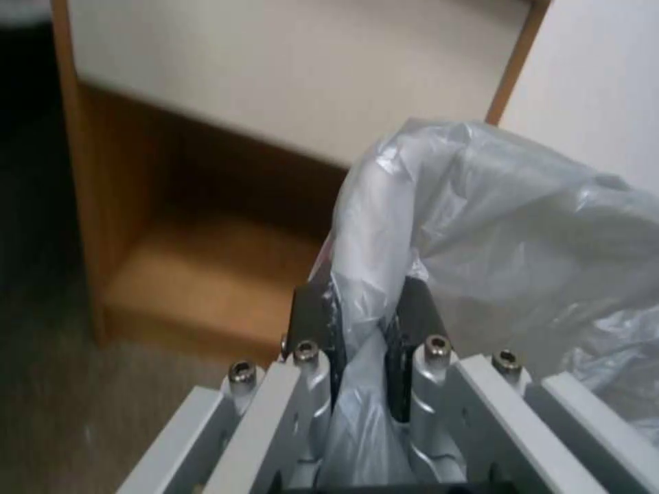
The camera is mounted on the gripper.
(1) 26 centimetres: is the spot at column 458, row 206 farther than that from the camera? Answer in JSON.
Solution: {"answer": false}
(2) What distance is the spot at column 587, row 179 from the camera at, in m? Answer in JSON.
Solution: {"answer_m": 0.141}
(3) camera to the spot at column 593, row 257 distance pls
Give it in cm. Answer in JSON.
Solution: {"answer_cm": 14.7}
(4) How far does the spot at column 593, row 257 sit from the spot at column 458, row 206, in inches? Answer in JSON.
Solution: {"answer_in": 2.6}
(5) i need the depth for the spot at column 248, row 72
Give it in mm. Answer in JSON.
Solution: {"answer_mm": 295}
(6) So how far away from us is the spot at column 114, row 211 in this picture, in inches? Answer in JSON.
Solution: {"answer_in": 15.9}
